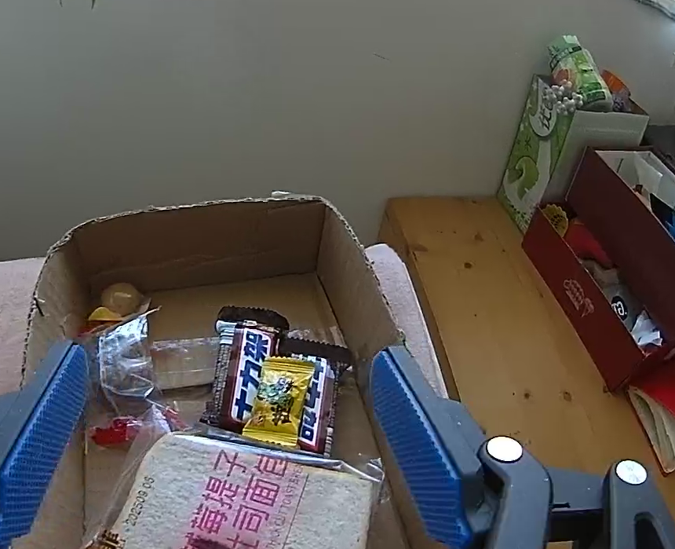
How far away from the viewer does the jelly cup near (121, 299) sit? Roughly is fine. 26 cm
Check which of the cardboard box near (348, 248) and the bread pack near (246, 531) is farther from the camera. the cardboard box
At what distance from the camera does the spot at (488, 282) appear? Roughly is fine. 71 cm
